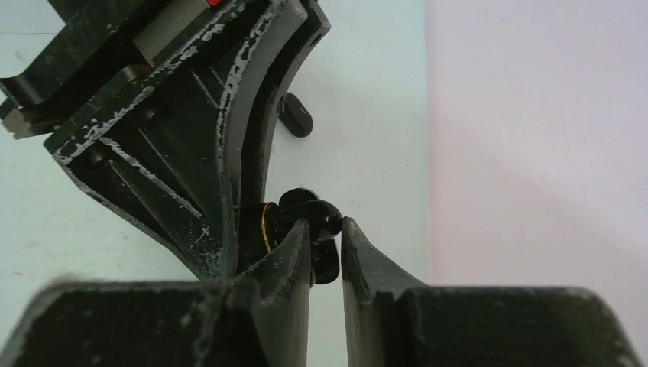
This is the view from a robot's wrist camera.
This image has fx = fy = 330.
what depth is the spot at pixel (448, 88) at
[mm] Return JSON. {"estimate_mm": 721}
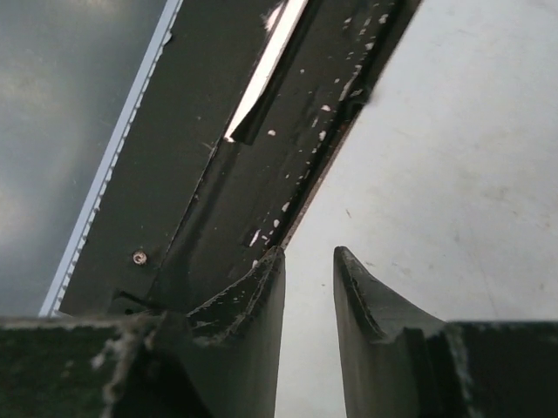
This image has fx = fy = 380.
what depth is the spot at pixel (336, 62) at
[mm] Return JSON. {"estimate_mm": 236}
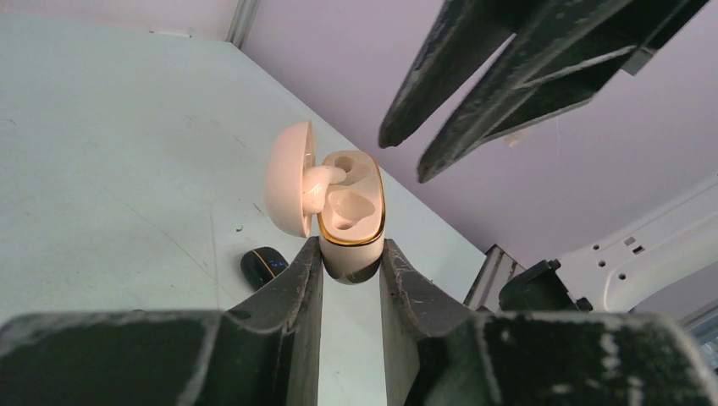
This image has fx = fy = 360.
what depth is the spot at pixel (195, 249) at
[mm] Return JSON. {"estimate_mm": 354}
